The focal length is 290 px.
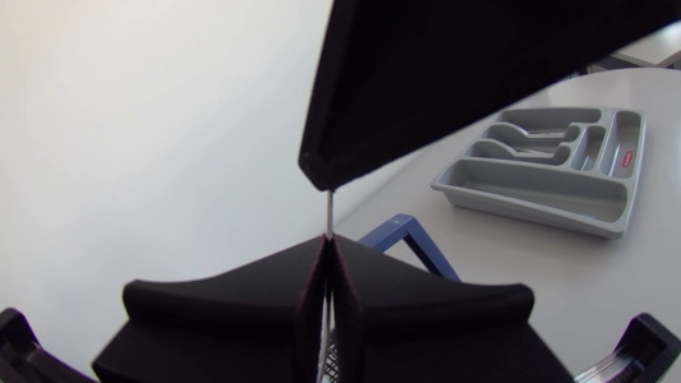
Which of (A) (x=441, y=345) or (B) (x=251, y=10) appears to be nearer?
(A) (x=441, y=345)

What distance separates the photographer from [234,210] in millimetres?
653

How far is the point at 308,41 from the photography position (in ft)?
2.10

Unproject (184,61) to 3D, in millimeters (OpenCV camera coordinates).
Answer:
(-356, -290, 544)

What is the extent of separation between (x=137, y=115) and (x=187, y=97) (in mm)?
131

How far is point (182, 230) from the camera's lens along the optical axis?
590 mm

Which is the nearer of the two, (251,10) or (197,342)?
(197,342)

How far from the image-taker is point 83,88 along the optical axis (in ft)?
1.50

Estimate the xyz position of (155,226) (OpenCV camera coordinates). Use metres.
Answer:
(-0.439, 0.094, 0.587)

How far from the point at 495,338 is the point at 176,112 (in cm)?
68.6

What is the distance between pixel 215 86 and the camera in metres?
0.58

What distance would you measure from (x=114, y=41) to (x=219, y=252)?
575 millimetres

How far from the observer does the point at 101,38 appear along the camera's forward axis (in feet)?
1.47

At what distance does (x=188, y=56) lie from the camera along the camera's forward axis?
544 millimetres

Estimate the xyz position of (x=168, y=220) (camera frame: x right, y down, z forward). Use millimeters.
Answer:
(-406, 76, 598)

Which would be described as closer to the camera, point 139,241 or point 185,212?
point 139,241

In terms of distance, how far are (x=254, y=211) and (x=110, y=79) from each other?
1.604 ft

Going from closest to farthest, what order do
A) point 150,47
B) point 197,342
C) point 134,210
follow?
point 197,342, point 150,47, point 134,210

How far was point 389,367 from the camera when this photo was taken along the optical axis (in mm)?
37

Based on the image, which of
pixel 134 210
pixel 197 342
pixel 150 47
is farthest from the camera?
pixel 134 210

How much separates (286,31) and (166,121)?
0.36m

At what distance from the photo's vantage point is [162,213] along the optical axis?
59.2 cm

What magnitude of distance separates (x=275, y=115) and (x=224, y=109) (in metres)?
0.12
